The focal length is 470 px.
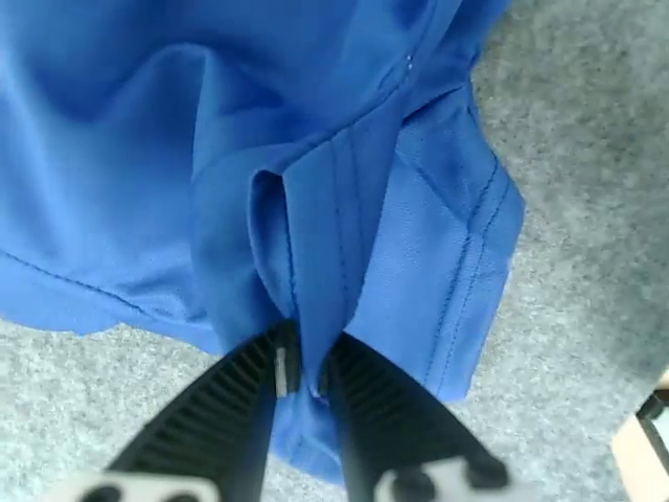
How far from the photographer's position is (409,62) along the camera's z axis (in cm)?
14.3

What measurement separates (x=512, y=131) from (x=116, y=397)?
0.203 meters

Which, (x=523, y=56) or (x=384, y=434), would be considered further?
(x=523, y=56)

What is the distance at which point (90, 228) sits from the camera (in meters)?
0.165

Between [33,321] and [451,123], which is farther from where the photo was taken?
[33,321]

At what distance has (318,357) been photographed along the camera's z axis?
0.123m

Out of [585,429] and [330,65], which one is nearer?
[330,65]

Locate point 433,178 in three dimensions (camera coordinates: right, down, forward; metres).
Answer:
(0.035, -0.025, 0.163)

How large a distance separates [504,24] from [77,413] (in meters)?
0.241

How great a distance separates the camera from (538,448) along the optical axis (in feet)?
0.703

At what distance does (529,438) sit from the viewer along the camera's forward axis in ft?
0.698

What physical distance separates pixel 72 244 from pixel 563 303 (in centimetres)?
18.8

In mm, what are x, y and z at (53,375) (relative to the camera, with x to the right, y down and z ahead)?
(-127, 57, 216)

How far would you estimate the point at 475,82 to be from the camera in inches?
6.27

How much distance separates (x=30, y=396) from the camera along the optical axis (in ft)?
0.726

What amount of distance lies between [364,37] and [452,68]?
2.9cm

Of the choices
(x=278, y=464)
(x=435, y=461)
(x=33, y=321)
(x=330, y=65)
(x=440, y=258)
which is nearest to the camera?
(x=435, y=461)

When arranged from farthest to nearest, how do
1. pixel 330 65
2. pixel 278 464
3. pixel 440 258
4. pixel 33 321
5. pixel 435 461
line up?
1. pixel 278 464
2. pixel 33 321
3. pixel 440 258
4. pixel 330 65
5. pixel 435 461

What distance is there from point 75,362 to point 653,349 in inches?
9.76

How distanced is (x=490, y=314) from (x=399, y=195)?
59 mm

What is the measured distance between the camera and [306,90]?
6.13 inches

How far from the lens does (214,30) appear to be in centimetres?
14.9

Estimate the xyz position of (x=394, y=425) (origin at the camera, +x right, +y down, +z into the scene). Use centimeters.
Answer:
(1.2, 3.3, 9.1)
